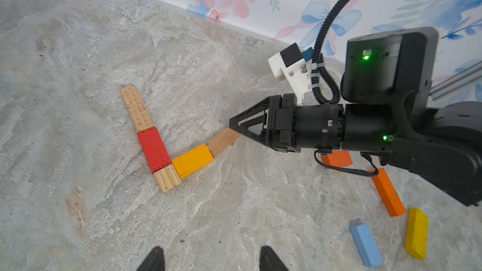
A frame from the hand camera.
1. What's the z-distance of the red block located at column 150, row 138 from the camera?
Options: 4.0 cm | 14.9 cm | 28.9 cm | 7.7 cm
28.9 cm
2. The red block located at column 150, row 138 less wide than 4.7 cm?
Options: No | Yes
Yes
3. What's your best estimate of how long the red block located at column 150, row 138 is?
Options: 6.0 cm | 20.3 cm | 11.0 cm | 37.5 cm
6.0 cm
